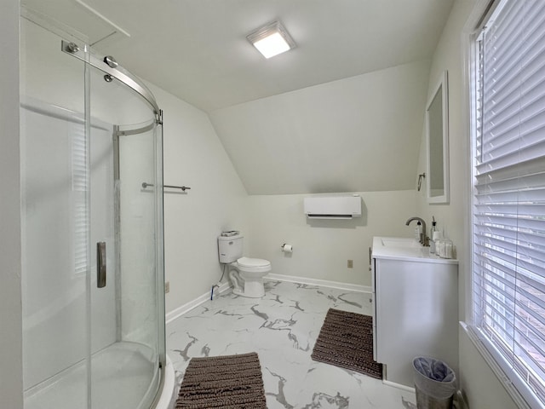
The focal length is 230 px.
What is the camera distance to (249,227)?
12.1ft

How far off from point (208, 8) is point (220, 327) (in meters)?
2.42

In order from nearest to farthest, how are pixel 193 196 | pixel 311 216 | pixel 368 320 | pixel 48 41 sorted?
1. pixel 48 41
2. pixel 368 320
3. pixel 193 196
4. pixel 311 216

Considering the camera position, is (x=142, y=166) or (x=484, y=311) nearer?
(x=484, y=311)

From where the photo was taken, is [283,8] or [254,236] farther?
[254,236]

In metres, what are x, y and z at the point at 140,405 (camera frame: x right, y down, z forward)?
(-0.66, 1.00, 1.14)

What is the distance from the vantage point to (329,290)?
2980 millimetres

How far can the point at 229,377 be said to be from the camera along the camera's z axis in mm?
1491

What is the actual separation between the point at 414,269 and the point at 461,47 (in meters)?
1.26

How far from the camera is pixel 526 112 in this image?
781 millimetres

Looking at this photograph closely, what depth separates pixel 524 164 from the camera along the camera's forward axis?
78 centimetres

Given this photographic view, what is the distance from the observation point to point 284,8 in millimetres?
1354

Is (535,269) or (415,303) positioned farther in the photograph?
(415,303)

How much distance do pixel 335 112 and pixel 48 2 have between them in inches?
87.1

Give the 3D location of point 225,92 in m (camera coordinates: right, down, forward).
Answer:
(-0.48, -1.14, 2.32)

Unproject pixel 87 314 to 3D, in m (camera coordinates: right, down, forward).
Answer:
(-1.24, 0.74, 1.52)

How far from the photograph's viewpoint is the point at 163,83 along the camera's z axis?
2.14 metres

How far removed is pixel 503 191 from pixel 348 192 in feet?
7.11

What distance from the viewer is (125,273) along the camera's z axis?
5.27ft

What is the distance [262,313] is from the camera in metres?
2.37

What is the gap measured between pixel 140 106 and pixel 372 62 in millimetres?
1831

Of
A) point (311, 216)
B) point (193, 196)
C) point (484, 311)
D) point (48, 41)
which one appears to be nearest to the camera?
point (484, 311)

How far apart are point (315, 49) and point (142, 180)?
1594 mm
